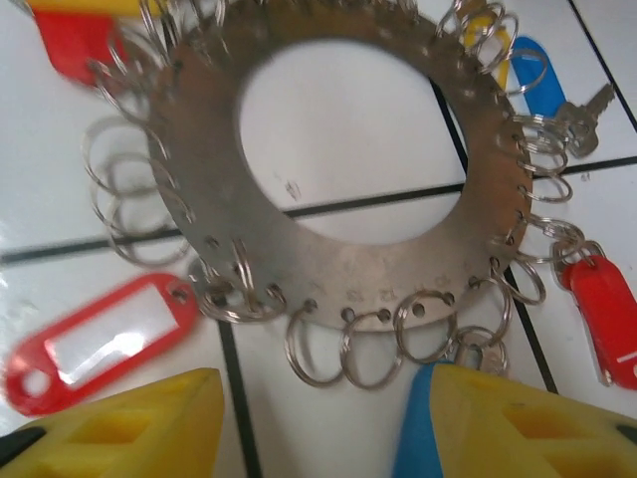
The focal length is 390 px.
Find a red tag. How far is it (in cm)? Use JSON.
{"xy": [101, 339], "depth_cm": 10.5}
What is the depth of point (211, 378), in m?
0.086
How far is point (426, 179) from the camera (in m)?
0.146
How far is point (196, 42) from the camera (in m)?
0.138
